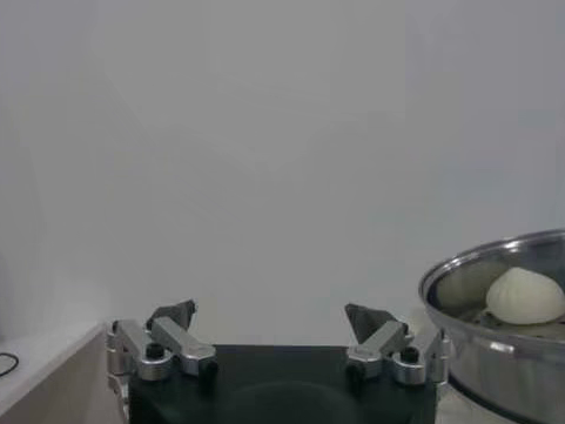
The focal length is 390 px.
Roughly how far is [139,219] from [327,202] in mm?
336

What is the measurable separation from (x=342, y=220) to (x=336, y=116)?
0.170 m

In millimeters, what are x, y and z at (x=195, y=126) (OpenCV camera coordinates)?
(-151, -147, 658)

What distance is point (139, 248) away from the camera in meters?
0.690

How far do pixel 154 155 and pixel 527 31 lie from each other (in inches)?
24.35

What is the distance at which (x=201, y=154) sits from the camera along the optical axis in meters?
0.663

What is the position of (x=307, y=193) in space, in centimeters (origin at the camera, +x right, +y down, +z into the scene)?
(4.0, -3.1, 65.6)

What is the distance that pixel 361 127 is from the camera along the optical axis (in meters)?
0.636

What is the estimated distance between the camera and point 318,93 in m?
0.636

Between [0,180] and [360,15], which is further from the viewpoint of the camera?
[0,180]

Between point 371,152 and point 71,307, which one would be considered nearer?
point 371,152

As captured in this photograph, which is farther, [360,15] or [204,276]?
[204,276]

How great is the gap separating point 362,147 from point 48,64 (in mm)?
575

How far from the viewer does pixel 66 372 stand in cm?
72.2

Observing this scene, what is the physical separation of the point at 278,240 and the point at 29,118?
20.08 inches

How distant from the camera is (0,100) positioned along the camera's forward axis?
679mm

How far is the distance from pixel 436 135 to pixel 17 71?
743 millimetres

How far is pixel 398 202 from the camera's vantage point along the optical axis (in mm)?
645

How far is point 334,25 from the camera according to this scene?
622 millimetres

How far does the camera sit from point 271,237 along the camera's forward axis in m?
0.669

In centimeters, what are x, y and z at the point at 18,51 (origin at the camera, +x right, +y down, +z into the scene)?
(-48.1, -29.3, 66.7)
